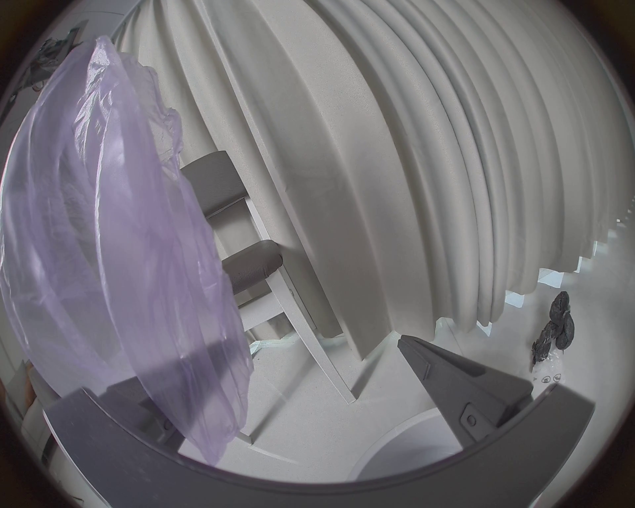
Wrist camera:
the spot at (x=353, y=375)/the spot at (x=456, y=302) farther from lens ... The spot at (x=353, y=375)
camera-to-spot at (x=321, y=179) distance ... 35.3 centimetres
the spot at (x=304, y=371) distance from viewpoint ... 52.9 centimetres
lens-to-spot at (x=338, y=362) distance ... 51.6 centimetres
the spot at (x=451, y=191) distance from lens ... 26.9 centimetres
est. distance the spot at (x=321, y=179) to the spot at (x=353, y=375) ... 54.8 centimetres
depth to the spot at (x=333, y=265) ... 39.0 centimetres
